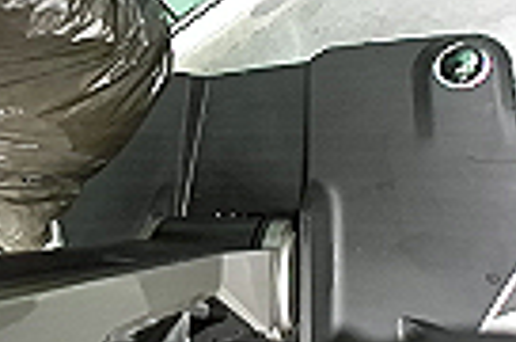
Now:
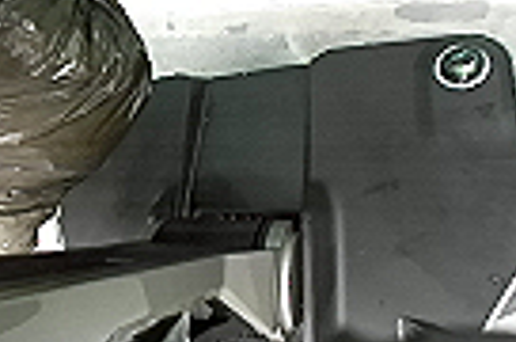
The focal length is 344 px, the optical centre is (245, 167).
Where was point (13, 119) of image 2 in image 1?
[26, 88]
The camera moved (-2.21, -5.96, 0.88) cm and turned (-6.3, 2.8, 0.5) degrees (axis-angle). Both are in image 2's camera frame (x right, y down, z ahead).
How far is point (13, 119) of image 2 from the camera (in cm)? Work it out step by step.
Same point in image 1: (26, 88)
Lens distortion: small
Corrected for the turn = (26, 88) rotated by (6.3, -2.8, -0.5) degrees = (-7, 46)
Parallax in y = 46 − 119 = -73 px
Pixels from centre = 46 − 167 = -121 px
Depth = (focal length × move down − pixels from centre × move ahead) / parallax = (344 × (-5.96) − (-121) × 0.88) / (-73) = (-2050.24 − (-106.48)) / (-73) = -1943.76 / (-73) = 26.6 cm
